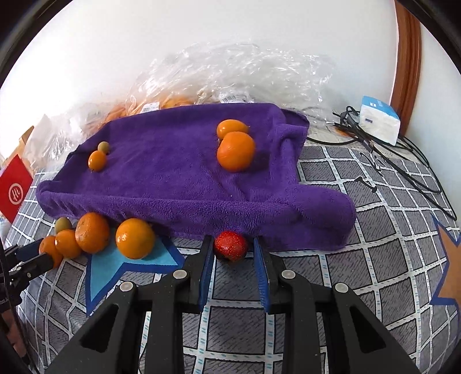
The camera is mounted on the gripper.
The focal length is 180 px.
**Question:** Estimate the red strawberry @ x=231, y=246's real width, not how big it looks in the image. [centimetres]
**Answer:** That'd be about 2.2 centimetres.

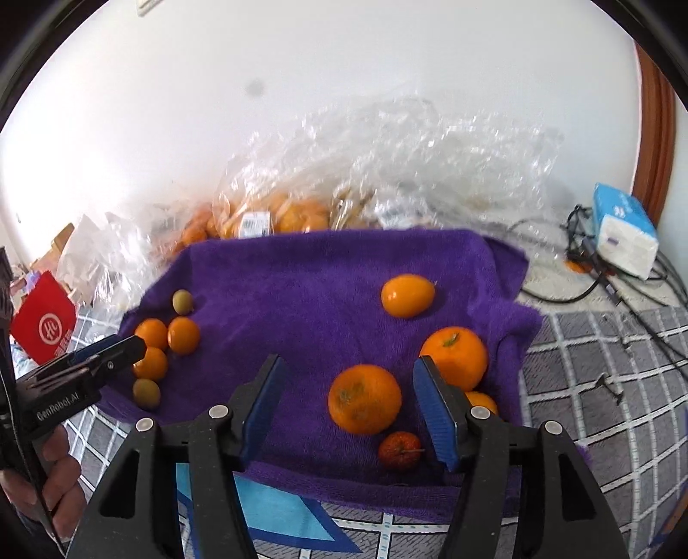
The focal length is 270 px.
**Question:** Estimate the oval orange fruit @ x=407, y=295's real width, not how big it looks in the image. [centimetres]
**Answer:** That'd be about 4.0 centimetres.

